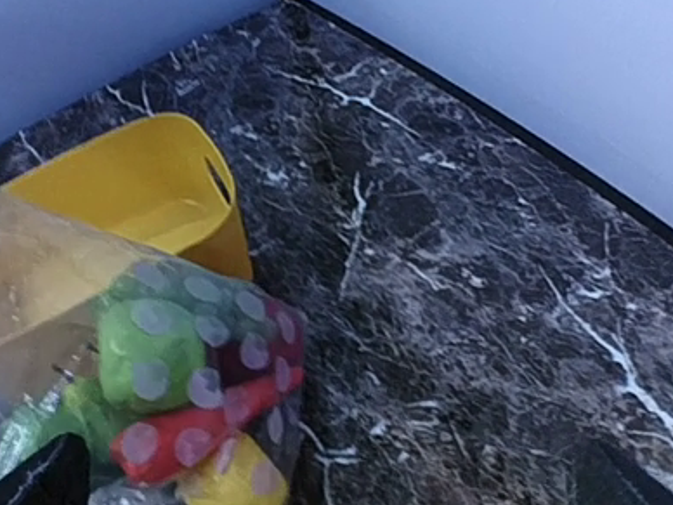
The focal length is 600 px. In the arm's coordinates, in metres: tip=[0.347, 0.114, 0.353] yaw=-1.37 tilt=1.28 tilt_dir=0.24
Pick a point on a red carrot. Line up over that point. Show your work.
Red carrot: pixel (188, 432)
Going straight down, the gripper lands: below the image
Error right in the image ≈ -0.115 m
Error up in the image ≈ 0.098 m
Image right, in the arm's axes = (cos(yaw), sin(yaw)) = (cos(-1.37), sin(-1.37)) = (0.199, -0.980)
Image up, in the arm's axes = (-sin(yaw), cos(yaw)) = (0.980, 0.199)
Move = error right × image right + error up × image up = -0.115 × (0.199, -0.980) + 0.098 × (0.980, 0.199) = (0.073, 0.132) m
Goal = tip + move = (0.347, 0.114) + (0.073, 0.132) = (0.420, 0.246) m
Distance to move = √(0.073² + 0.132²) = 0.151 m
Lined up already (within 0.02 m)? 0.151 ≥ 0.02, so no
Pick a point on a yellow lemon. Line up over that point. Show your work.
Yellow lemon: pixel (229, 486)
Going straight down, the gripper lands: below the image
Error right in the image ≈ -0.106 m
Error up in the image ≈ 0.083 m
Image right, in the arm's axes = (cos(yaw), sin(yaw)) = (cos(-1.37), sin(-1.37)) = (0.199, -0.980)
Image up, in the arm's axes = (-sin(yaw), cos(yaw)) = (0.980, 0.199)
Move = error right × image right + error up × image up = -0.106 × (0.199, -0.980) + 0.083 × (0.980, 0.199) = (0.060, 0.120) m
Goal = tip + move = (0.347, 0.114) + (0.060, 0.120) = (0.407, 0.234) m
Distance to move = √(0.060² + 0.120²) = 0.134 m
Lined up already (within 0.02 m)? 0.134 ≥ 0.02, so no
